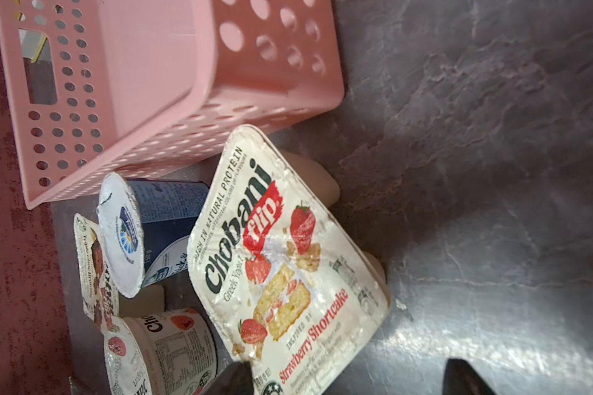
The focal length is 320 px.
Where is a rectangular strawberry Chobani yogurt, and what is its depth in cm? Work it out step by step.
Position in the image: (286, 283)
Edge pixels: (206, 201), (342, 370)
Size in the image = √((342 − 206)² + (370 − 201)²) = 217 px
Physical size ≈ 10.6 cm
Depth = focal length × physical size ÷ size in the image = 320 × 10.6 ÷ 217 = 15.6 cm
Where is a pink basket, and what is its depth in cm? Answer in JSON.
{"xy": [180, 12], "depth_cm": 25.1}
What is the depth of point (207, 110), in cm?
11.8
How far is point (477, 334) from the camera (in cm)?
13.6
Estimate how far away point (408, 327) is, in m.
0.156
